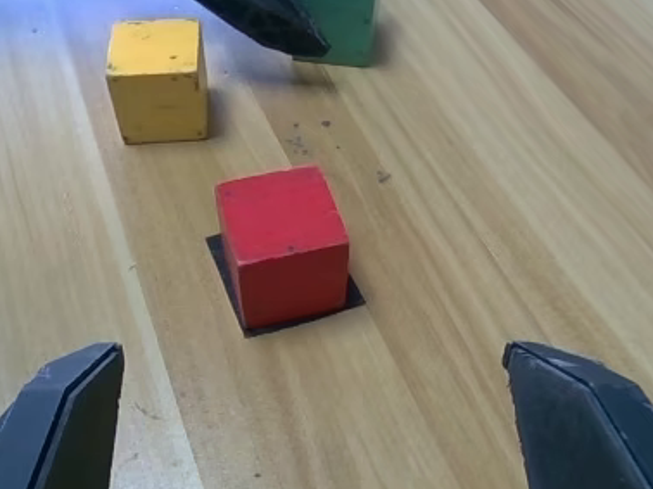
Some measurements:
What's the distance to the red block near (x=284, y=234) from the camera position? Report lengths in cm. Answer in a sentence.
The distance between the lens and the red block near (x=284, y=234) is 23.6 cm.
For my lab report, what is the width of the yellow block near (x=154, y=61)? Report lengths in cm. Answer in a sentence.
A gripper closing on the yellow block near (x=154, y=61) needs an opening of about 4.3 cm.
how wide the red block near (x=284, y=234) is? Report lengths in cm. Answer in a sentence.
The real-world width of the red block near (x=284, y=234) is close to 4.1 cm.
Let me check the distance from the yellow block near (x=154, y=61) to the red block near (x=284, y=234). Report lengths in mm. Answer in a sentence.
Going straight from the yellow block near (x=154, y=61) to the red block near (x=284, y=234) covers 114 mm.
